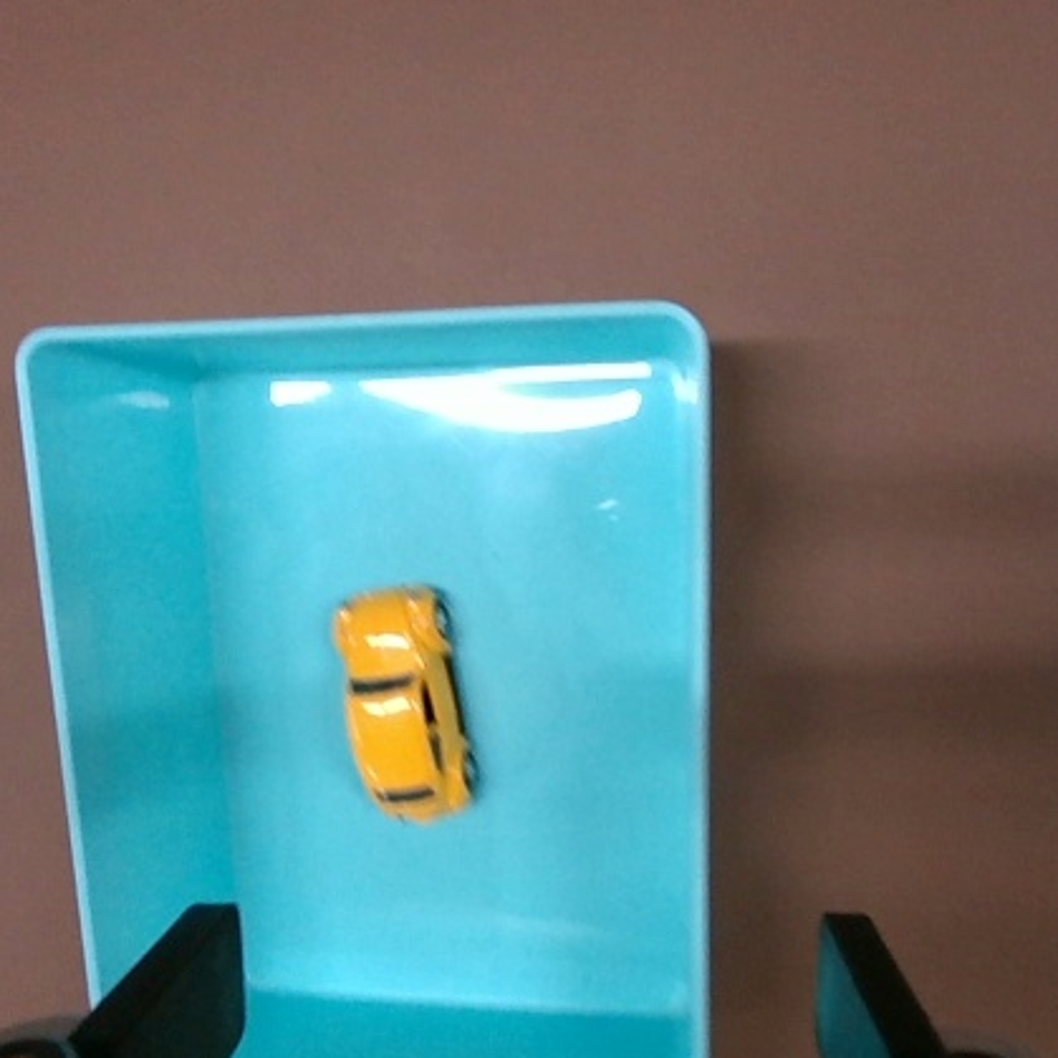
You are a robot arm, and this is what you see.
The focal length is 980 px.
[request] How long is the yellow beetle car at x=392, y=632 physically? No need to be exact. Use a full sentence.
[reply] Measured end to end, the yellow beetle car at x=392, y=632 is approximately 4 in.
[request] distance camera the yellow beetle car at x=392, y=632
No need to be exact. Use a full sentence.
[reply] The camera sees the yellow beetle car at x=392, y=632 at a depth of 17 in.
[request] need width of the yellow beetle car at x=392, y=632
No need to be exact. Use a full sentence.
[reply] The real width of the yellow beetle car at x=392, y=632 is roughly 2 in.
